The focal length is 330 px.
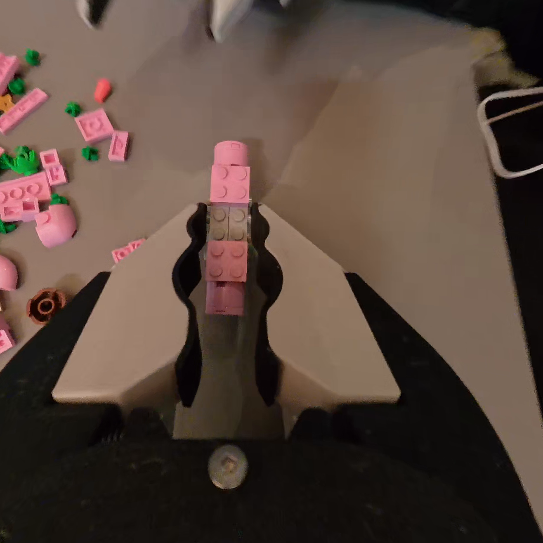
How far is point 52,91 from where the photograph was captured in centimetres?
16.7

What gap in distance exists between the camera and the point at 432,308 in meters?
0.18

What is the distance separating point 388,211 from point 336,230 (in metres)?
0.03

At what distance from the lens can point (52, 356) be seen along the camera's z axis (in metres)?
0.07

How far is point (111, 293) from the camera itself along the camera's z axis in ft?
0.28

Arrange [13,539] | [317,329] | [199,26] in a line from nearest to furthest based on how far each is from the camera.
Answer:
[13,539], [317,329], [199,26]

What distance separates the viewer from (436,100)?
21.5 centimetres

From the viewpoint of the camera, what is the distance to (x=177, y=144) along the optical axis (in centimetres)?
17.4

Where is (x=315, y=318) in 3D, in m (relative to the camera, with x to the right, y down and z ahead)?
(0.010, 0.011, 0.084)

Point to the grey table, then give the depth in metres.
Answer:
(374, 144), 0.198 metres

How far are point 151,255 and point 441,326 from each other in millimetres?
147

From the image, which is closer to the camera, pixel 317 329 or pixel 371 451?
pixel 371 451

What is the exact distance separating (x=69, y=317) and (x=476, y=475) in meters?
0.09

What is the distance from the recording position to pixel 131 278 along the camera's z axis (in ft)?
0.29

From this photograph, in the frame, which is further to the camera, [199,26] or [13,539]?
[199,26]

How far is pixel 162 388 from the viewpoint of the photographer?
68mm

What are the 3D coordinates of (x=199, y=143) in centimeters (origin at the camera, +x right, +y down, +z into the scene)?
(-4.0, -7.2, 17.7)

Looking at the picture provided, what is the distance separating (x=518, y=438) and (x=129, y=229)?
8.01 inches
